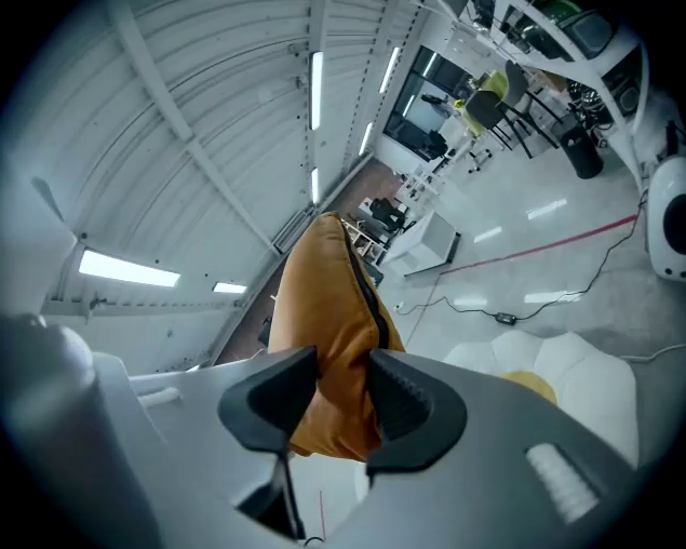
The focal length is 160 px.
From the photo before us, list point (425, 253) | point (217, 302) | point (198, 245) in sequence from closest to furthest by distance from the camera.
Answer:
point (425, 253) < point (198, 245) < point (217, 302)

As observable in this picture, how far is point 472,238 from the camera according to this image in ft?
4.443

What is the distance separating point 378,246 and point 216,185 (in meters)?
4.020

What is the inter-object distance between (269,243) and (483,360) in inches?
161.99

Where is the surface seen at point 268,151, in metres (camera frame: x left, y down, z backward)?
(1.176, -1.916, -2.067)

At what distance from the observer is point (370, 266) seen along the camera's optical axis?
3446mm

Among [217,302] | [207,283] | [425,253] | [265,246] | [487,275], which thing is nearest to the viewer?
[487,275]

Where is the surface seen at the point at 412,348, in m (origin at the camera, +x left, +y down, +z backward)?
(-0.607, 0.656, -1.316)

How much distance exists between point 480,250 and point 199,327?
16.903 ft

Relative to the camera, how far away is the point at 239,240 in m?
2.876

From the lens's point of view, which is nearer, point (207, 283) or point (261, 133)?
point (261, 133)

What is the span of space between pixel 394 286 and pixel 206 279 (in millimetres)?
3407

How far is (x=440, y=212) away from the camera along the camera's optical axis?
257.6 cm

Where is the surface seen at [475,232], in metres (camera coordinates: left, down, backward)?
(-1.331, -0.409, -1.343)

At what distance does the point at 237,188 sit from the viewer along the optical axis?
205.0 centimetres

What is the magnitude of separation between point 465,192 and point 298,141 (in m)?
2.987

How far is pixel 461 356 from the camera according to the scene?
57.3 centimetres

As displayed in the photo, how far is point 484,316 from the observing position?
0.833 m

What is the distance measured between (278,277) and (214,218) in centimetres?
260.1

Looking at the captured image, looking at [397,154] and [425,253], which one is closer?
[425,253]

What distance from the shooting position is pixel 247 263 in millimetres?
3657

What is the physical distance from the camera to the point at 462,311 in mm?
1030

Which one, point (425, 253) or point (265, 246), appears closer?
point (425, 253)
